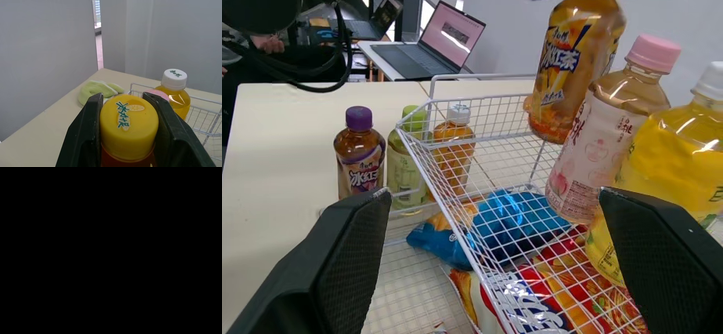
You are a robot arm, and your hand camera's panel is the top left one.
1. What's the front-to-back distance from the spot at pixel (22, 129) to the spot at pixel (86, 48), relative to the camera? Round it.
by 43cm
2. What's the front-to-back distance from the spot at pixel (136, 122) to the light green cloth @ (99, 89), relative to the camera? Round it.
by 53cm
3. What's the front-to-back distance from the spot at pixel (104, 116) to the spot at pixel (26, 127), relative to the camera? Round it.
by 43cm
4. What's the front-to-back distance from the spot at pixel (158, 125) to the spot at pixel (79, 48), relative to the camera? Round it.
by 79cm
